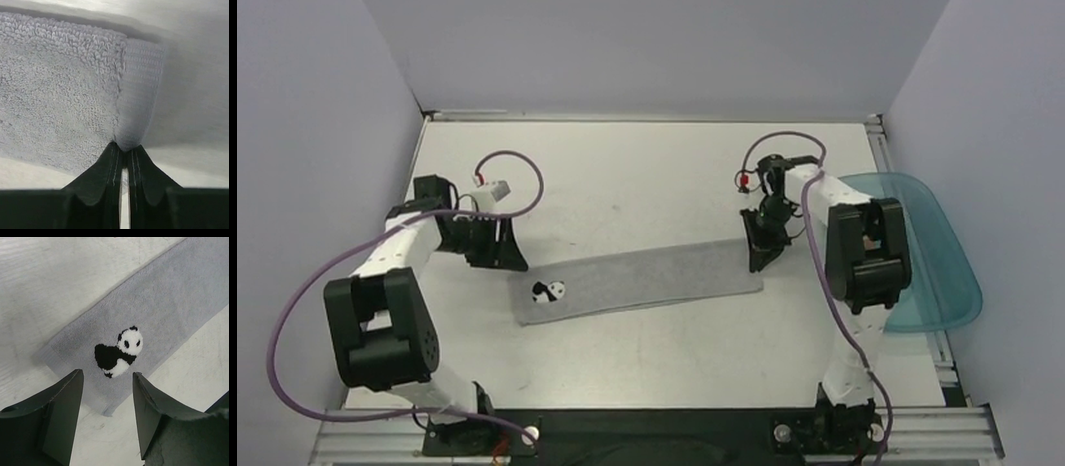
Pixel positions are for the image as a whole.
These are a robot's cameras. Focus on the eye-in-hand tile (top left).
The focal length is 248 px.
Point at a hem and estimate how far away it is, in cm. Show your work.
Pixel: (137, 96)
Edge pixels: (120, 93), (155, 98)
Span in the image = sqrt((155 - 120)^2 + (98 - 93)^2) = 35 px
Physical span: about 1.7 cm
Depth = focal length * physical span / span in the image = 248 * 1.7 / 35 = 12.0 cm
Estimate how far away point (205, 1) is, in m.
0.079
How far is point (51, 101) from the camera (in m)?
0.129
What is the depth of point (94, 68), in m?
0.106
